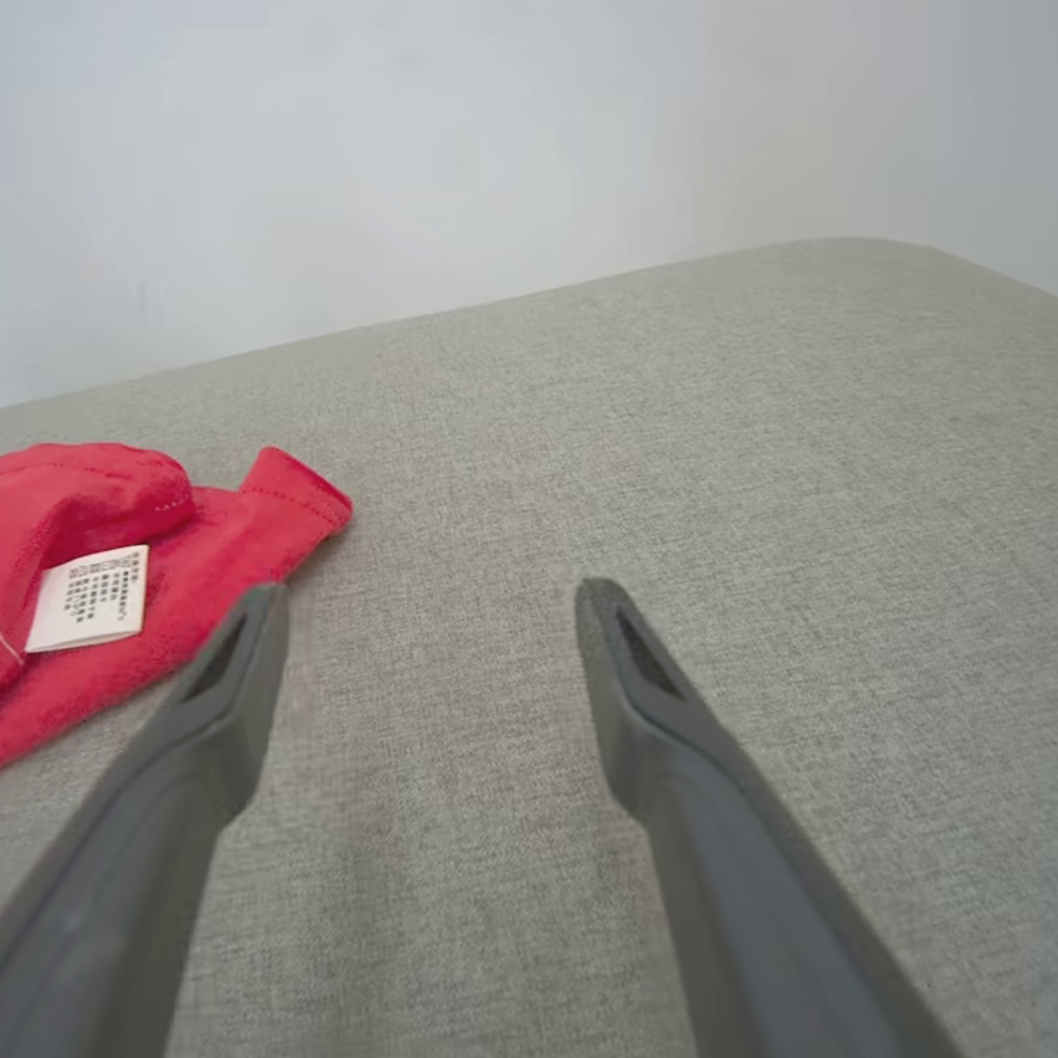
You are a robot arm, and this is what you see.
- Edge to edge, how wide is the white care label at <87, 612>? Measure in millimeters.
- Approx. 30 mm
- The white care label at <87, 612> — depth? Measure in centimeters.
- Approx. 19.0 cm
